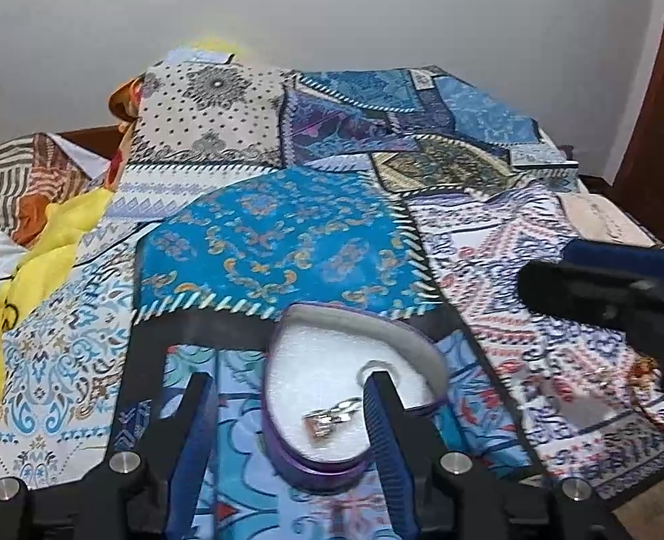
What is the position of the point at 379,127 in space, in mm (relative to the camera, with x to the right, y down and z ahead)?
(87, -251, 702)

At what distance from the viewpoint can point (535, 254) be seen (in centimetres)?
30.4

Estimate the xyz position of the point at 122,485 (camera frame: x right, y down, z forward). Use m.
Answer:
(-0.038, 0.040, 0.063)

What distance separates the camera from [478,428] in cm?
19.6

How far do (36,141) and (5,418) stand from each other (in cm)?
82.0

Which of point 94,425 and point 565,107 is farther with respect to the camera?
point 565,107

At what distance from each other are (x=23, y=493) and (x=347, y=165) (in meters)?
0.483

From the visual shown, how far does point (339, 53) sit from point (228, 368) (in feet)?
4.725

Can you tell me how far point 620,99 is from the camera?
169.9cm

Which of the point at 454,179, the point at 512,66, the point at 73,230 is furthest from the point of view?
the point at 512,66

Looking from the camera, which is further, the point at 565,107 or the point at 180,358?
the point at 565,107

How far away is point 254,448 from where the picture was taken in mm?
198

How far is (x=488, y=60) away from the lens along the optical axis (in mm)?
1493

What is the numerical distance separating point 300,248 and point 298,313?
9.5cm

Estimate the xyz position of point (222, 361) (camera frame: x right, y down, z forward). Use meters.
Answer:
(-0.062, 0.053, 0.230)

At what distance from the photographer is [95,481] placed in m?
0.062

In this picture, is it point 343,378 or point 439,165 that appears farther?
point 439,165

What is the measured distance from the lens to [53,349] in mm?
229

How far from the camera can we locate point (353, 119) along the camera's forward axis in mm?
687

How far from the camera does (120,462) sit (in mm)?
69

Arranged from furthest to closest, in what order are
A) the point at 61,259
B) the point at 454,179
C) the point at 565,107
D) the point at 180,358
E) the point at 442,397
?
the point at 565,107 → the point at 454,179 → the point at 61,259 → the point at 180,358 → the point at 442,397

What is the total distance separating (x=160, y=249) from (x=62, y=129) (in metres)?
1.439

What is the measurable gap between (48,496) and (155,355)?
0.174 meters
